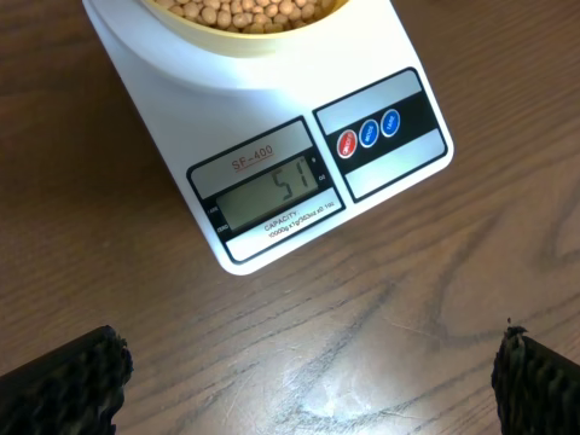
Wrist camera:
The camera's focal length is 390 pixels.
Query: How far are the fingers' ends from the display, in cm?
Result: It's 12.4 cm.
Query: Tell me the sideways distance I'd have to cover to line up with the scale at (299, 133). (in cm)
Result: 0.9 cm left to line up with the scale.
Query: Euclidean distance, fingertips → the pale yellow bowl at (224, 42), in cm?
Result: I'd put it at 12.6 cm.
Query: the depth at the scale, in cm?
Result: Depth: 20.7 cm.
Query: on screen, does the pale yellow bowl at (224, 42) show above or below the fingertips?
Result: In the photo, the pale yellow bowl at (224, 42) is above the fingertips.
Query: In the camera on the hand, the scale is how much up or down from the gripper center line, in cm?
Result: About 2.1 cm up.
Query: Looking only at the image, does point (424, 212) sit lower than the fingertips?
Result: No.
